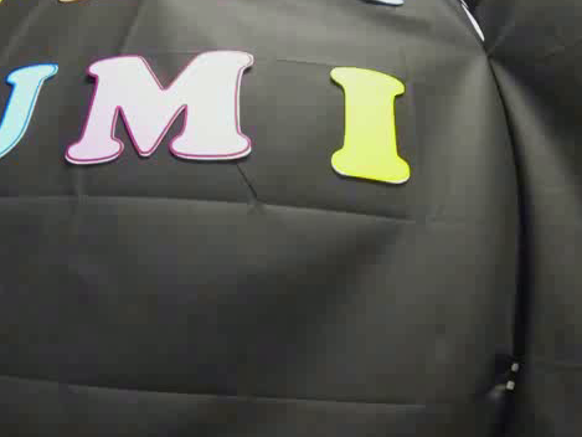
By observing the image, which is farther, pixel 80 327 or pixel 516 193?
pixel 516 193

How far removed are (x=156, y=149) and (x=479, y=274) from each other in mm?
696

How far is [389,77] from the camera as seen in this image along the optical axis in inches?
34.92

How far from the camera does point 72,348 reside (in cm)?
59.8

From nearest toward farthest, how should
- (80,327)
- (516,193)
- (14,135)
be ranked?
(80,327) → (14,135) → (516,193)

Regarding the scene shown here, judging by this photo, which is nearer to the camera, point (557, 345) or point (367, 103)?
point (557, 345)

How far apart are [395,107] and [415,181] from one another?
20.7 centimetres

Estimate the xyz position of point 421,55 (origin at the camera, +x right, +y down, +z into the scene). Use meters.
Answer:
(0.331, -0.502, 0.943)

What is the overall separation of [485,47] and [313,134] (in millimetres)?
648

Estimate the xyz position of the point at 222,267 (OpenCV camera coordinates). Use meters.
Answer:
(-0.118, 0.095, 0.693)

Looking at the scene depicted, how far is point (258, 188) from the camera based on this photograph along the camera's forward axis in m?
0.75

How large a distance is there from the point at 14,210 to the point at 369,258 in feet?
2.27

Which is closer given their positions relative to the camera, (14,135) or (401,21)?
(14,135)

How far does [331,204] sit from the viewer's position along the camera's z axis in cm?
76.6

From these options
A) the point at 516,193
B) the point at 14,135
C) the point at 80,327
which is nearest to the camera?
the point at 80,327

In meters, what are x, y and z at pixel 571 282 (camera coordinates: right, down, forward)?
(0.533, 0.101, 0.633)

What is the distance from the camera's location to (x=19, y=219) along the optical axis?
25.94 inches

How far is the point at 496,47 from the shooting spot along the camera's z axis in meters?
0.92

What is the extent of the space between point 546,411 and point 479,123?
724mm

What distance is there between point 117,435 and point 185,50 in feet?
2.99

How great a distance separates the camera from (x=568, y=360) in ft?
1.91

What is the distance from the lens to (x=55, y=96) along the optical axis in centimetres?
75.6

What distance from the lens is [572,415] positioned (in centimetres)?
52.3
